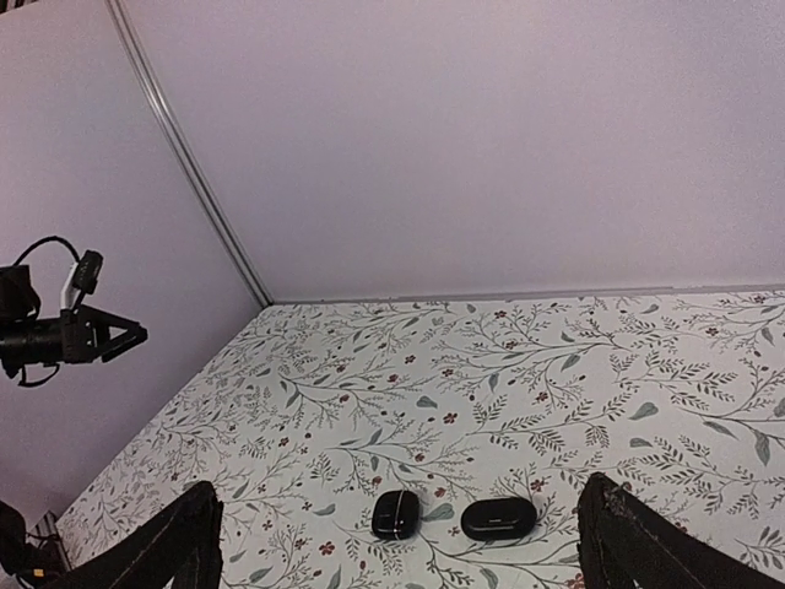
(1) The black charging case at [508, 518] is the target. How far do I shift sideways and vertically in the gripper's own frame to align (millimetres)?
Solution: Right by 94 millimetres, down by 212 millimetres.
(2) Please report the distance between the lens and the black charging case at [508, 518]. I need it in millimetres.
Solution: 305 millimetres.
